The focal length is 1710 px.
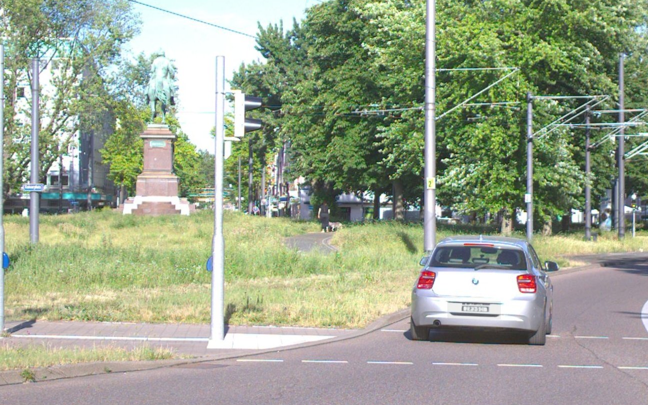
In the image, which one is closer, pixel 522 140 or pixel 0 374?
pixel 0 374

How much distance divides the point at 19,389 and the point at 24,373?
371 mm

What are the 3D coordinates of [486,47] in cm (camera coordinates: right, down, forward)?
(737, -701, 7775)

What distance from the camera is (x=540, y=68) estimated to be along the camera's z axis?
259 ft

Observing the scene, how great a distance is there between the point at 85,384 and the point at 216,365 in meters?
2.57

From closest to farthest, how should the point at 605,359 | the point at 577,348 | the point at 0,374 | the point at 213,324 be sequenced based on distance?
the point at 0,374 < the point at 605,359 < the point at 577,348 < the point at 213,324

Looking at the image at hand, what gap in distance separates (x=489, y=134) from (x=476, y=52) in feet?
14.0

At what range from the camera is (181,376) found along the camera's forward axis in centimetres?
1656

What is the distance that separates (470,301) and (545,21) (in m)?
59.1

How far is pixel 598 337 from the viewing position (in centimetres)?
2483

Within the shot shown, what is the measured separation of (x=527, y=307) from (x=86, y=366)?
6.74 m

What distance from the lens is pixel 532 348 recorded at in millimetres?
21857

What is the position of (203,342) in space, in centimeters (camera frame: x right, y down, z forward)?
(-148, 170, 2104)

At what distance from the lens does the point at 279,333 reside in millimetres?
23372

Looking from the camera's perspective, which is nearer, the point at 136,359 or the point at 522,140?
the point at 136,359

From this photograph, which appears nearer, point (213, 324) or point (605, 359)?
point (605, 359)

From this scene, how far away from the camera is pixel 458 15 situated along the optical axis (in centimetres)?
7828

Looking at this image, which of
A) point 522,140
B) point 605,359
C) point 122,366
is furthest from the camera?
point 522,140

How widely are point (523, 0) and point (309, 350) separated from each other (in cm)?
5860

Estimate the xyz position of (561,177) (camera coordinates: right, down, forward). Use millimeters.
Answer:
(10985, -1149, 78963)

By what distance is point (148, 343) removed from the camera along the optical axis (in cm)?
2070

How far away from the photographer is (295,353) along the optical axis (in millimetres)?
19908

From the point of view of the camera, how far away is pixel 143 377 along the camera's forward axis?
16.5m
